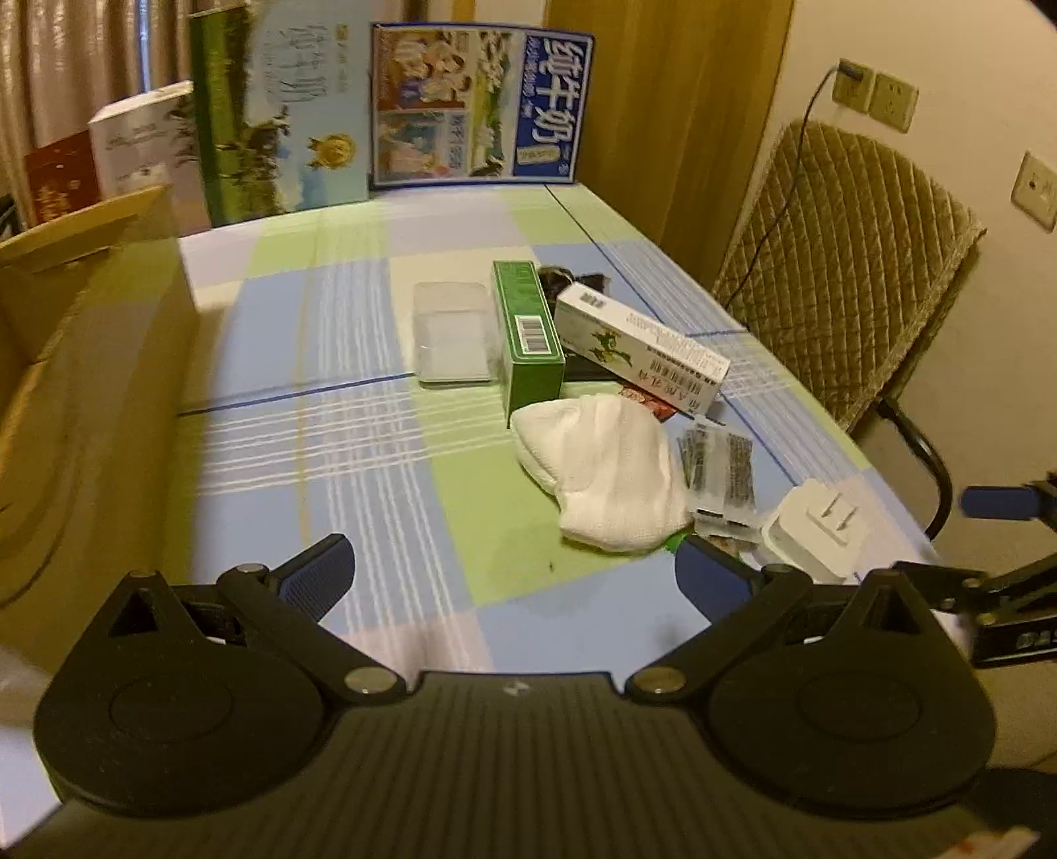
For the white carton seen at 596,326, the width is 4.6 centimetres.
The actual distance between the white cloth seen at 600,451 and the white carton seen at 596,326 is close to 11.8 centimetres.
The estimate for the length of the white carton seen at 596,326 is 12.5 centimetres.
